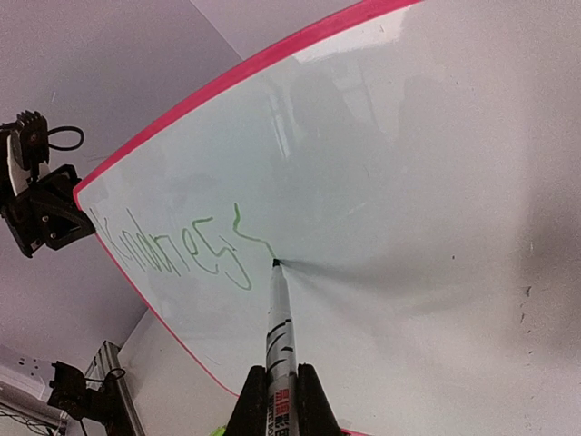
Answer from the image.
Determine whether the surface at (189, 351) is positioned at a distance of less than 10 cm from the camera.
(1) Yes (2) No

(2)

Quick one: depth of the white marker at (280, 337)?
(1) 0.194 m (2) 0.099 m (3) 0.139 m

(2)

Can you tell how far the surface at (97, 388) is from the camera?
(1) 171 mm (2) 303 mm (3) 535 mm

(3)

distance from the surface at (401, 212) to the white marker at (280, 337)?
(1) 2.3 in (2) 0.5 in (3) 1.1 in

(1)

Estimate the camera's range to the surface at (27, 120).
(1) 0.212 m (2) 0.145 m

(1)

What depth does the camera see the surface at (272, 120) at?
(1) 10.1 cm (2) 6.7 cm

(1)

